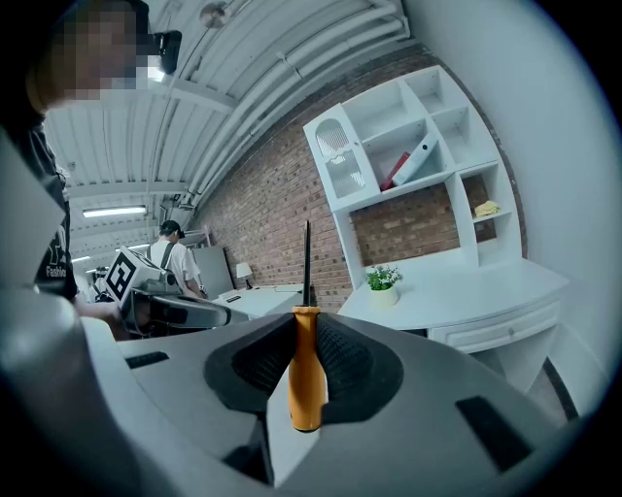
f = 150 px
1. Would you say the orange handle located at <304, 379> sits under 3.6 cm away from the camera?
nope
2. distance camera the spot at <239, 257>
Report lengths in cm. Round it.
211
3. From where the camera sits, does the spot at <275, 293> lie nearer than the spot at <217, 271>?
yep
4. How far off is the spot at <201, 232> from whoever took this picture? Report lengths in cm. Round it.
257
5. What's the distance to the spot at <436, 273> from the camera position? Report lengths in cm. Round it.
65
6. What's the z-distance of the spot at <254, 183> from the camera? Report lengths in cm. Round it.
170
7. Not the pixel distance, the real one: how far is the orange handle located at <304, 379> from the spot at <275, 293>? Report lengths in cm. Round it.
138
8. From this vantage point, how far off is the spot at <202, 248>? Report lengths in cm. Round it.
200
